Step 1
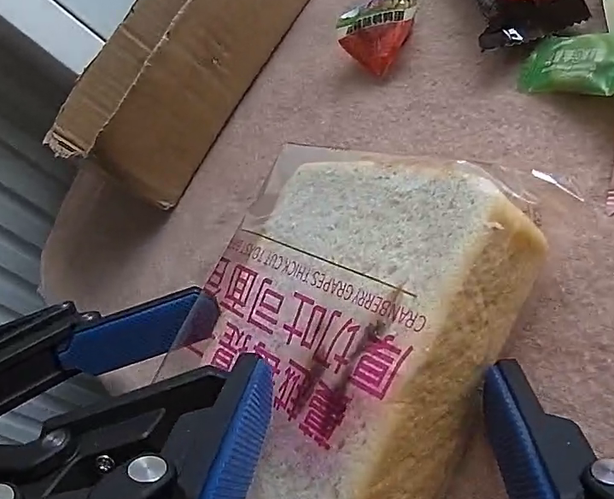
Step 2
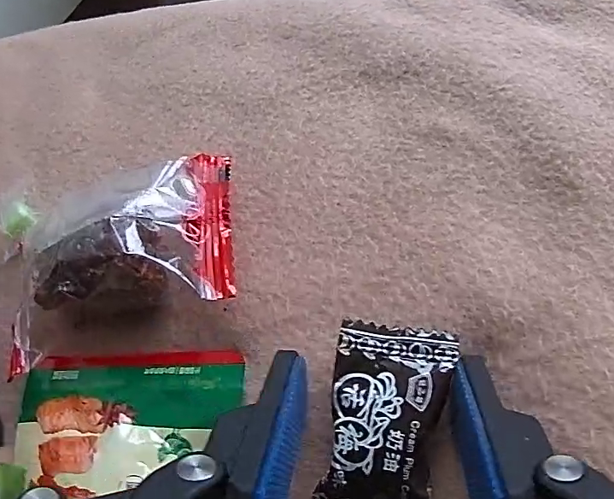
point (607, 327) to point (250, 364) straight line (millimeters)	92
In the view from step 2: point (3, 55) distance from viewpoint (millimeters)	273
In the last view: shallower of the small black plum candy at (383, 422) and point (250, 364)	small black plum candy at (383, 422)
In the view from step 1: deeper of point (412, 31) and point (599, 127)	point (412, 31)
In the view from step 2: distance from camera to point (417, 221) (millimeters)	143
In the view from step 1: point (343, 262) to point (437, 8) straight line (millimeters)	150
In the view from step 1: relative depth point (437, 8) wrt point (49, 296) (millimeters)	-150
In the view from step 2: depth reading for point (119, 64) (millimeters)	225
